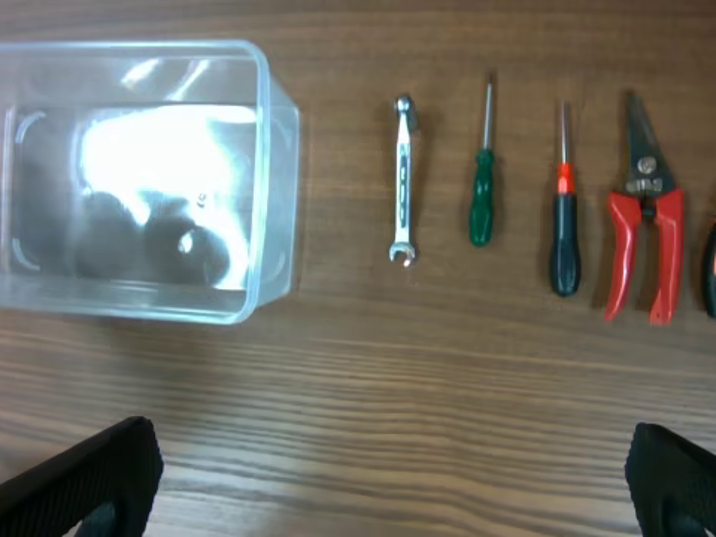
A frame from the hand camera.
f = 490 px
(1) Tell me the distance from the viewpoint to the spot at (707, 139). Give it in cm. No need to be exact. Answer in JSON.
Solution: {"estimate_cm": 34}
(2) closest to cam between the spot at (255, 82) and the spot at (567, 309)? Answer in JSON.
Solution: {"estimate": "spot at (567, 309)"}
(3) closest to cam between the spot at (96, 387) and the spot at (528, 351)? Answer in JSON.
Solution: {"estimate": "spot at (528, 351)"}
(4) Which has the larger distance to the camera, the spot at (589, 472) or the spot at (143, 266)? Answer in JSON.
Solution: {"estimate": "spot at (143, 266)"}
